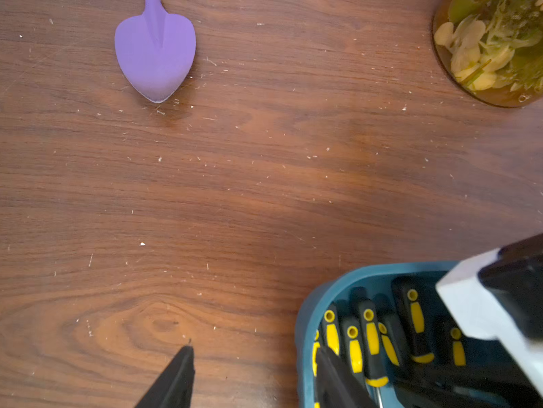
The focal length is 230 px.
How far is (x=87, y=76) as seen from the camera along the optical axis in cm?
20.7

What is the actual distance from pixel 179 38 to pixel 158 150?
10.3 cm

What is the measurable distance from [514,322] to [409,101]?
0.218 meters

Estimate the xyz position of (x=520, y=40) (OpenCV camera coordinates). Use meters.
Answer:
(0.209, -0.129, 0.225)

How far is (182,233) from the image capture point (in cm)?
18.6

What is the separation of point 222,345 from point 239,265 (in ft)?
0.194

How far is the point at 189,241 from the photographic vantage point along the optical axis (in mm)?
186

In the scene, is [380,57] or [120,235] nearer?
[120,235]

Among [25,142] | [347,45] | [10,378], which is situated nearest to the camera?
[10,378]

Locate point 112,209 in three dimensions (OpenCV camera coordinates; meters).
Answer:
(-0.135, 0.005, 0.182)

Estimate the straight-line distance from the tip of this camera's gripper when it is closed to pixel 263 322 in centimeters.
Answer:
9.5

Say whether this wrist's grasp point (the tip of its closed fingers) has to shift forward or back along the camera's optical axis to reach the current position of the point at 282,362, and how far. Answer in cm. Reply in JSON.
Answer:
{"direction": "forward", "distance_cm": 8.4}

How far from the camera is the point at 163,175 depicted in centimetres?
19.6

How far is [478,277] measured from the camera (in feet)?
0.337

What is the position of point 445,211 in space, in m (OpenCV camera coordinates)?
(0.162, 0.007, 0.231)

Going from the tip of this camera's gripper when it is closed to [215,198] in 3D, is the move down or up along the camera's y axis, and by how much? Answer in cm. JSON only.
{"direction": "up", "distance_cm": 6.1}

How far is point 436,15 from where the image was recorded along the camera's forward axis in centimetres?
28.0

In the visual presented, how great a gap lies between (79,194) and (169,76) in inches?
4.82

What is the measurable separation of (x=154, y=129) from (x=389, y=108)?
0.755ft

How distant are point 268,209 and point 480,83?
243 millimetres

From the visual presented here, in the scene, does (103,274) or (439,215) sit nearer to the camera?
(103,274)

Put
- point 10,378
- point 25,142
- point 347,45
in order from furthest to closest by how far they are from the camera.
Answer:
1. point 347,45
2. point 25,142
3. point 10,378

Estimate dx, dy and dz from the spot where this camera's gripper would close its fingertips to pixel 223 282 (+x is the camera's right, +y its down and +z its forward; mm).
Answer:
(-32, 4, 91)

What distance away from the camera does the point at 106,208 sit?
0.596 ft

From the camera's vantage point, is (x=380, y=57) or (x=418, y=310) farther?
(x=380, y=57)

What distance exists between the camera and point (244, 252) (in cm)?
19.1

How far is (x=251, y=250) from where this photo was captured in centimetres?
19.2
